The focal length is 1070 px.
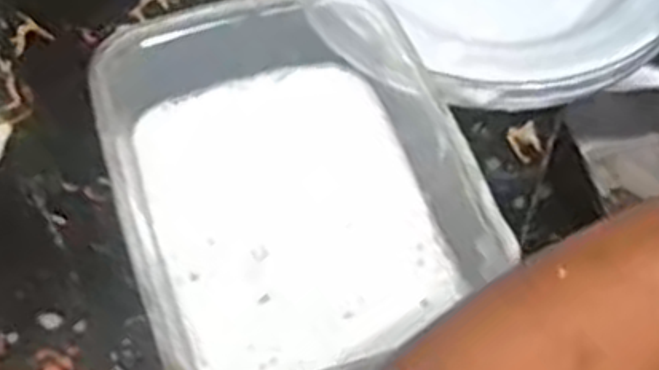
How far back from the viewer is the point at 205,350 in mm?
550

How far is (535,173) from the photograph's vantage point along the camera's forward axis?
649mm

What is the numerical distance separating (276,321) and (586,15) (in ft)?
0.92

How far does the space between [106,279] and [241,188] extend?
0.291 ft

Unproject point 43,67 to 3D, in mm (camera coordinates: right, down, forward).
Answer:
(-180, -74, 687)

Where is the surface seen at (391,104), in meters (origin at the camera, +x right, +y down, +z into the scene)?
(0.037, -0.048, 0.631)

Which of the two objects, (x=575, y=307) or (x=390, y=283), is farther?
(x=390, y=283)

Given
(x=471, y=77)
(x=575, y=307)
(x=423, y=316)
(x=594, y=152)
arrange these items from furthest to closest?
(x=594, y=152) > (x=471, y=77) > (x=423, y=316) > (x=575, y=307)

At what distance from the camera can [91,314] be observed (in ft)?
1.93

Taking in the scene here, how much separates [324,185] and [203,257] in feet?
0.27

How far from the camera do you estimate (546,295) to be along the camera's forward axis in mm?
401

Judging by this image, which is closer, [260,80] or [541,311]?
[541,311]

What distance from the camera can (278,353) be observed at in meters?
0.55

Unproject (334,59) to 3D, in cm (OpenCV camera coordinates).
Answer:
(0.3, -7.6, 65.3)

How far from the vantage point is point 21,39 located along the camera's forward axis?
2.316 feet

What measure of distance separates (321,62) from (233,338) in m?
0.19

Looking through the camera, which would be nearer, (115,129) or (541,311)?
(541,311)

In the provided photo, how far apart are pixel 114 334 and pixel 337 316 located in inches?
4.74

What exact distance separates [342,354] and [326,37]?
205 mm

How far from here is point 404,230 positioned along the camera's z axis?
58.8cm

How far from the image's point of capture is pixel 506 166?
647 millimetres

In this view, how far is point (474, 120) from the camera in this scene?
0.65m

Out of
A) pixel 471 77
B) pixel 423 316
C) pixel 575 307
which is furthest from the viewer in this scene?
pixel 471 77
